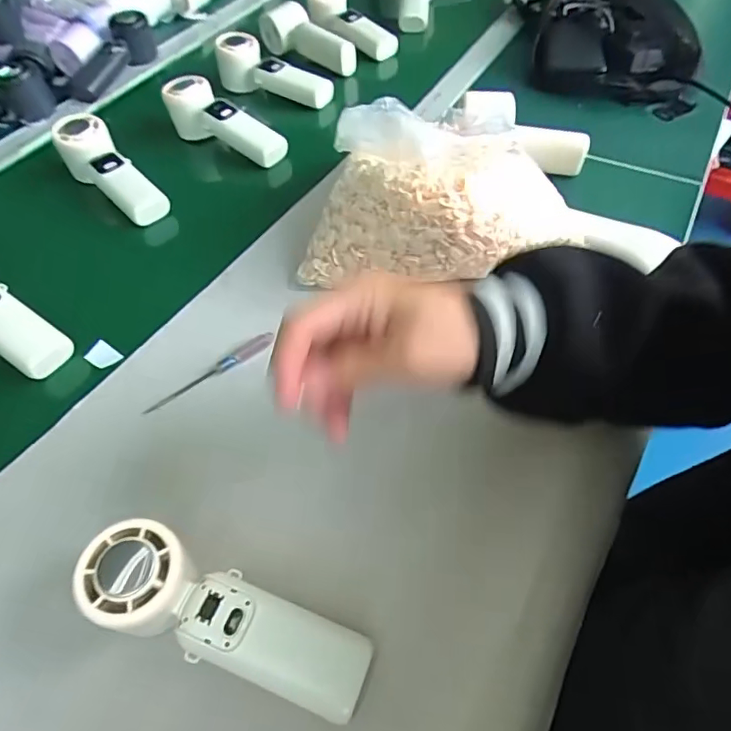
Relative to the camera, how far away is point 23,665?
0.972 feet

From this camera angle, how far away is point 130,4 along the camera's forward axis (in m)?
0.826

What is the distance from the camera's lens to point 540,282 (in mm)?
282

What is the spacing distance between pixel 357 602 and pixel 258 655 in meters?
0.075

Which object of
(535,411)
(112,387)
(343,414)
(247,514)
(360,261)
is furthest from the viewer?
(360,261)

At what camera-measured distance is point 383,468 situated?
1.176 ft

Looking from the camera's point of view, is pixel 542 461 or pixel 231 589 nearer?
pixel 231 589

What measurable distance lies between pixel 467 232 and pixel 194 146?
420 millimetres

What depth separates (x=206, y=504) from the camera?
36.0 centimetres

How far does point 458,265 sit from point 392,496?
0.652 ft

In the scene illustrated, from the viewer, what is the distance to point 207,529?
0.354 meters

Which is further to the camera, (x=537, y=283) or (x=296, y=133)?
(x=296, y=133)

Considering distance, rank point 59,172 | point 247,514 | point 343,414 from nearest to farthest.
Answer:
1. point 343,414
2. point 247,514
3. point 59,172

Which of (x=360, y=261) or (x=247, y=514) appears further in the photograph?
(x=360, y=261)

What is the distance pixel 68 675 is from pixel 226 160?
0.544m

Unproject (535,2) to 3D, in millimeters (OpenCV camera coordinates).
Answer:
(254, -544, 780)

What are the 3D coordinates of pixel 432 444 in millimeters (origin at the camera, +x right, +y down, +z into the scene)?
(45, 54, 354)

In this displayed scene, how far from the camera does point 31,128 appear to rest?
67.3 cm

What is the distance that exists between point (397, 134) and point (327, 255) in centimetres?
11.4

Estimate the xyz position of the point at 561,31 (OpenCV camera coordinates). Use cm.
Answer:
(26.6, -45.2, 70.5)

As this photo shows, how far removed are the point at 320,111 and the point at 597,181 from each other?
14.05 inches

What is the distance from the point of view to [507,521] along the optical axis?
1.118 feet

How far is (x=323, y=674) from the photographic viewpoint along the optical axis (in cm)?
27.8
